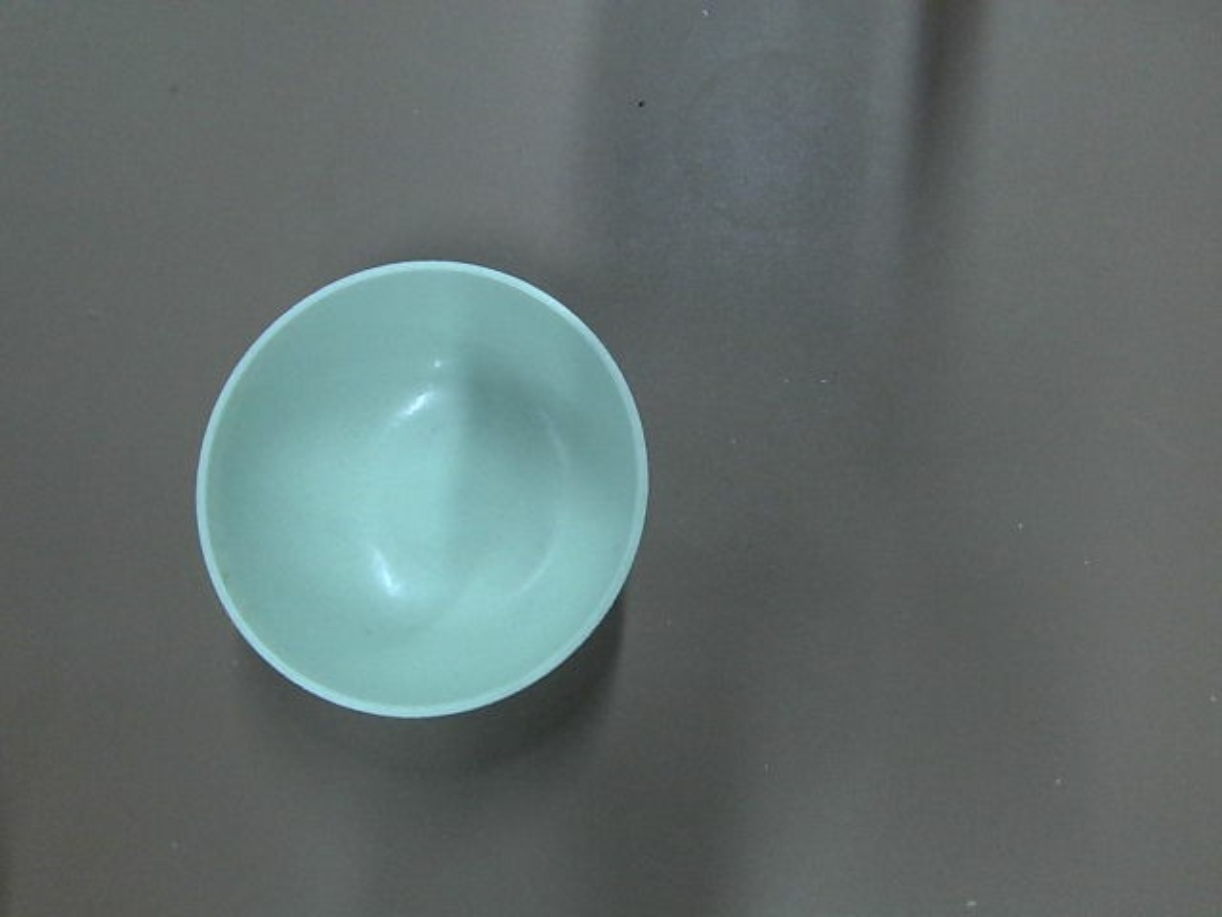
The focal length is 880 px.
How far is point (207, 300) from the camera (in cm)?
33.0
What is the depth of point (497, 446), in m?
0.311
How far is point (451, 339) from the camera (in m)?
0.295
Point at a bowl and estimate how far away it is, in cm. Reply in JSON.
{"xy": [422, 486], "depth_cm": 31.1}
